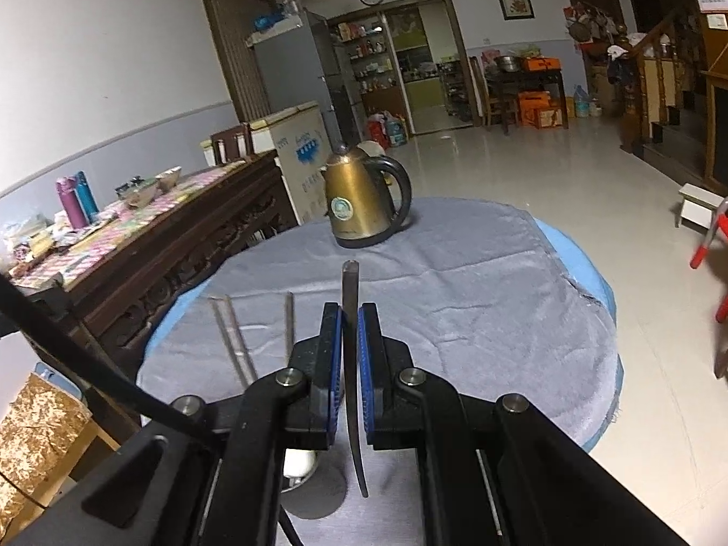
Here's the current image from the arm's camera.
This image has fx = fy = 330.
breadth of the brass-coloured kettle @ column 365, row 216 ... 19.2 centimeters
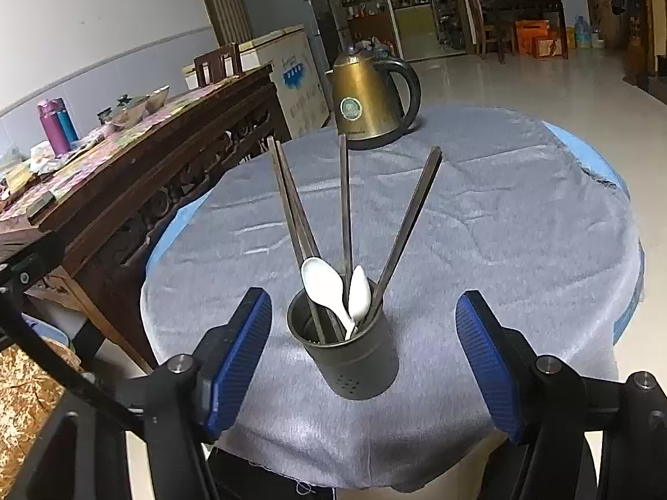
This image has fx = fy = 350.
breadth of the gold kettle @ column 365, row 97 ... 19.5 centimeters
